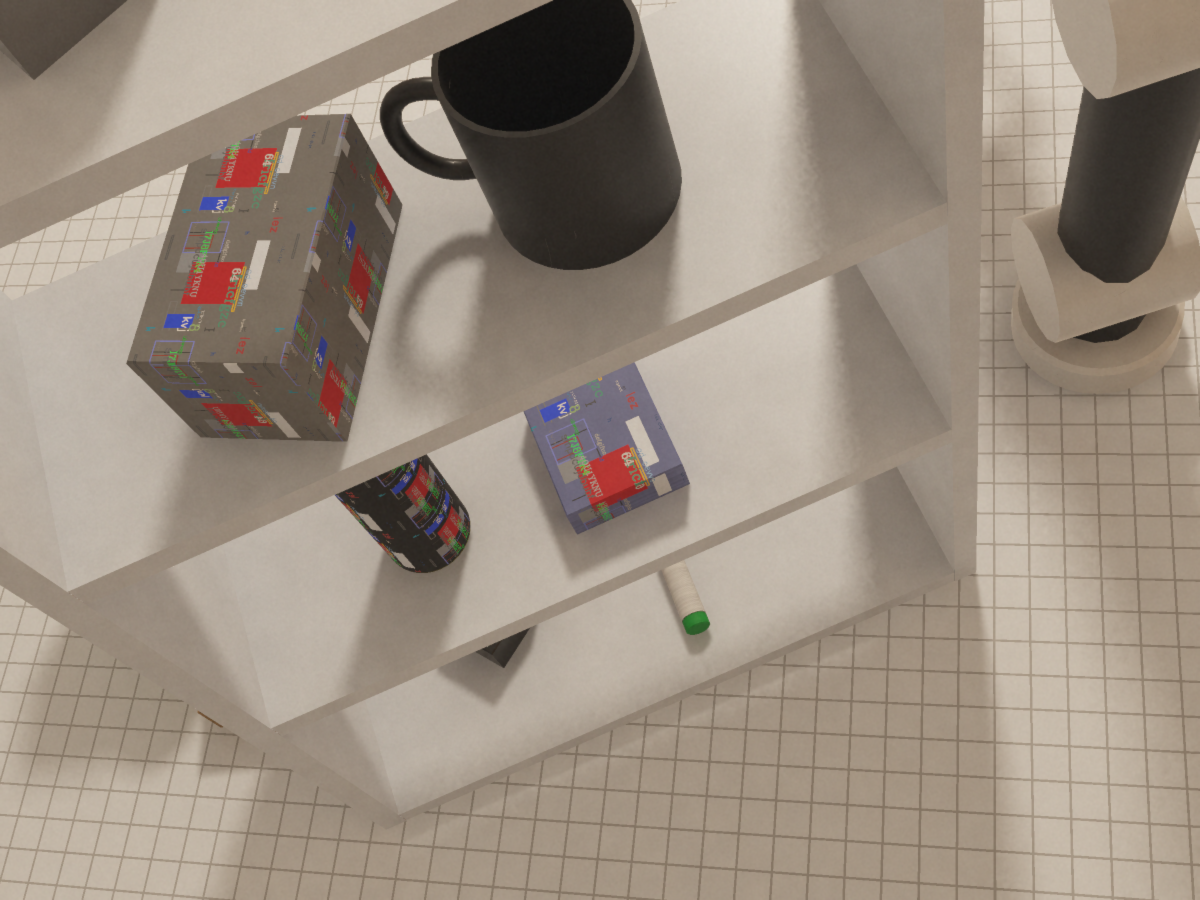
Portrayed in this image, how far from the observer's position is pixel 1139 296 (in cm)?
100.2

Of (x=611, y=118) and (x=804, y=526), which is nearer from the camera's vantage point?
(x=611, y=118)

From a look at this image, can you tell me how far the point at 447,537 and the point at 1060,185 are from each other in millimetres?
616

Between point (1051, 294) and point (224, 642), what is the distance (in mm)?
586

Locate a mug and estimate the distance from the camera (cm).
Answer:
(573, 166), 61.1 cm

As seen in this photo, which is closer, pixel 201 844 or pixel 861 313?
pixel 861 313

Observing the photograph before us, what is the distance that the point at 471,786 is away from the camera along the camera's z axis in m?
1.049

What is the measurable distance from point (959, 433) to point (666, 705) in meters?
0.321

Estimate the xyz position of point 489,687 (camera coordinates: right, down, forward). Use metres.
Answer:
(-0.080, 0.172, 1.072)

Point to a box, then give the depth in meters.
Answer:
(271, 284), 0.621 meters

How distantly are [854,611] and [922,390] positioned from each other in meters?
0.234

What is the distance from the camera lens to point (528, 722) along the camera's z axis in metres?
1.054

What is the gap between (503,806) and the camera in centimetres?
104.7

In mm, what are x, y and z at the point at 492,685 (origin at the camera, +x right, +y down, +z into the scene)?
(-78, 171, 1072)

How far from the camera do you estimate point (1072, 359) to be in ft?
3.499

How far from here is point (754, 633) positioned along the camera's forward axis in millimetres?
1047

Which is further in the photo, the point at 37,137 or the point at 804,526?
the point at 804,526

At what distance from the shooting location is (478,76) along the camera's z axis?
0.659 meters

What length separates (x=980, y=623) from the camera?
1.031 metres
